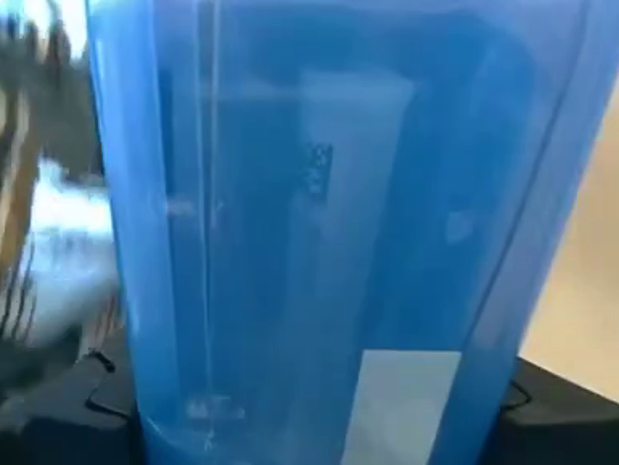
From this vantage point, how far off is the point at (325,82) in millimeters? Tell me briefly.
51 mm.
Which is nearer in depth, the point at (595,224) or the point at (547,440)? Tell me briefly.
I'd say the point at (547,440).
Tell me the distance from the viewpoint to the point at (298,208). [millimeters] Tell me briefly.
About 55 mm from the camera.
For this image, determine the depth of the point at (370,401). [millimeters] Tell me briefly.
Approximately 63 mm.
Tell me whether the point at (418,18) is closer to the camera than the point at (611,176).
Yes.
